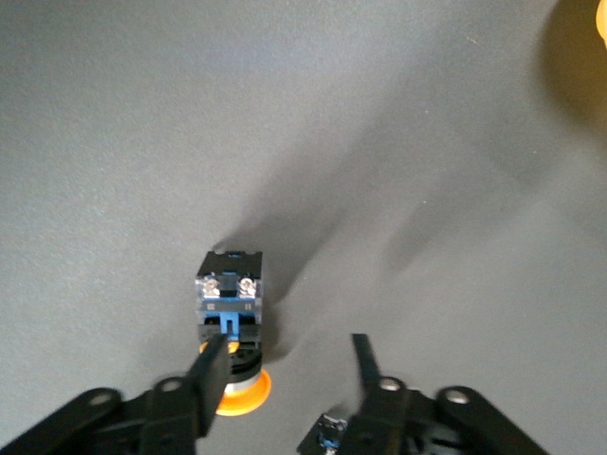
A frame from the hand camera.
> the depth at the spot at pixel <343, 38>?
approximately 0.170 m
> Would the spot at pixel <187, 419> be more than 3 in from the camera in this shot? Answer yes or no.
yes
